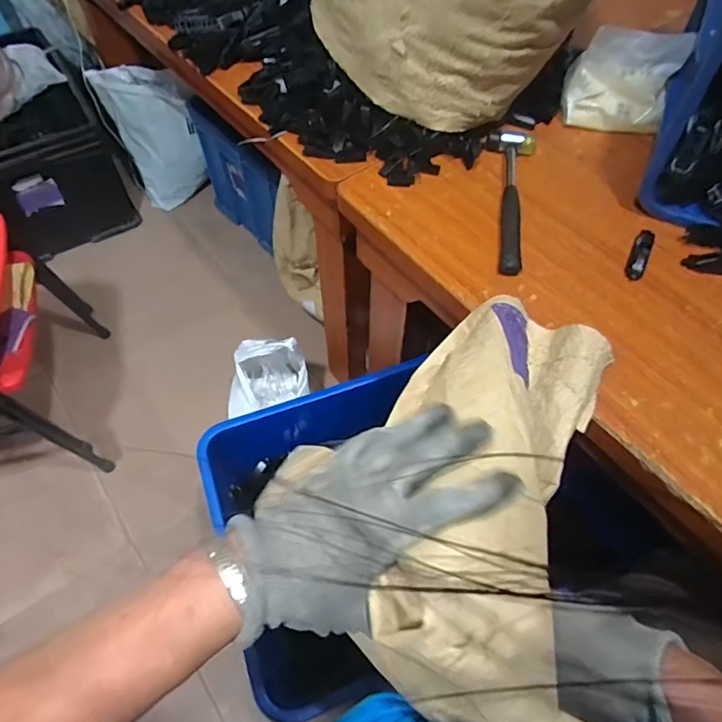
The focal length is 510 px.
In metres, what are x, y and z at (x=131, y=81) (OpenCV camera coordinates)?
(-0.613, -0.745, 1.367)

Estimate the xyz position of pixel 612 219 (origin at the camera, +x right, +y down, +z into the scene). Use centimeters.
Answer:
(29.8, -16.8, 61.0)

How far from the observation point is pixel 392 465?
0.321 meters

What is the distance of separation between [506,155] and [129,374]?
0.933m

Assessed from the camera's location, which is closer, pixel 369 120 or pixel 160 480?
pixel 369 120

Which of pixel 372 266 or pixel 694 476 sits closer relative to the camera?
pixel 694 476

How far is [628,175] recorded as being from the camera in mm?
649

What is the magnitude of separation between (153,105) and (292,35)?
27.05 inches

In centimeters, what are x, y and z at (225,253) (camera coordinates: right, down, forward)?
(-38.0, -30.0, 142.3)

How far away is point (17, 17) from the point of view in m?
1.533

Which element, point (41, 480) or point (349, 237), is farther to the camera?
point (41, 480)

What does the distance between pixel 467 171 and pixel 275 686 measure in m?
0.680

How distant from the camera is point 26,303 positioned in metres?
0.922

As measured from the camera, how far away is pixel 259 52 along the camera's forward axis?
0.800 m

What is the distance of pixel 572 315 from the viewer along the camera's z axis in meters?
0.517

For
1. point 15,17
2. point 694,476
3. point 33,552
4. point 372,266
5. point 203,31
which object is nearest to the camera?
point 694,476

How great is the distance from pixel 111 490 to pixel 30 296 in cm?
41.4

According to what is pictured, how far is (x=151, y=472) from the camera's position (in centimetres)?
105.0

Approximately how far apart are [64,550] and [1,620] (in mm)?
146

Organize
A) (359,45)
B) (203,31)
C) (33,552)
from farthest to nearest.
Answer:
(33,552) > (203,31) > (359,45)

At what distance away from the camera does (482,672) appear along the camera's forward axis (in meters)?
0.265

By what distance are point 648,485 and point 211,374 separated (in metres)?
0.939

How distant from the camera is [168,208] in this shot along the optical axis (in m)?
1.511
